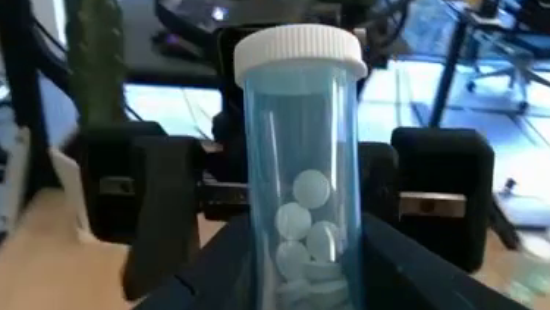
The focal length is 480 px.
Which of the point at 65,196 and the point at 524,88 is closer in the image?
the point at 65,196

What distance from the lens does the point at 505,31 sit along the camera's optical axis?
228.9cm

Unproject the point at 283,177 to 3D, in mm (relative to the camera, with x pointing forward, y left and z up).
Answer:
(92, -2, -4)

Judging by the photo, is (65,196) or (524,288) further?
(65,196)

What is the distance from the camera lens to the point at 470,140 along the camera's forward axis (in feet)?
0.670

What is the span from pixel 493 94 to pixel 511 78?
0.207m

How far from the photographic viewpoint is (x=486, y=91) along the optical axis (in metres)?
3.639

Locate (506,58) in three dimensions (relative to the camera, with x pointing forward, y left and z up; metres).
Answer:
(3.564, -1.725, 0.722)

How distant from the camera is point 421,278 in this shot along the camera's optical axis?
0.073m

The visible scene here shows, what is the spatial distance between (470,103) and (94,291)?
331.9 cm

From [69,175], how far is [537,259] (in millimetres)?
526

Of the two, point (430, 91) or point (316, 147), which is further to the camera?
point (430, 91)

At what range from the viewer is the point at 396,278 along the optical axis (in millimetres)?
76

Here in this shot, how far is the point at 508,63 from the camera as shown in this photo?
11.968 feet

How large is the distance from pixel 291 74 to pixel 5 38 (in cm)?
65.8

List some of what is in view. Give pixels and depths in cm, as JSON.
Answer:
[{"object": "pale blue medicine bottle", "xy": [295, 203], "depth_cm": 9.1}]

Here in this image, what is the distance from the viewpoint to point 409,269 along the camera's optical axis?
7.7cm

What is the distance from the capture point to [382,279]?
82mm
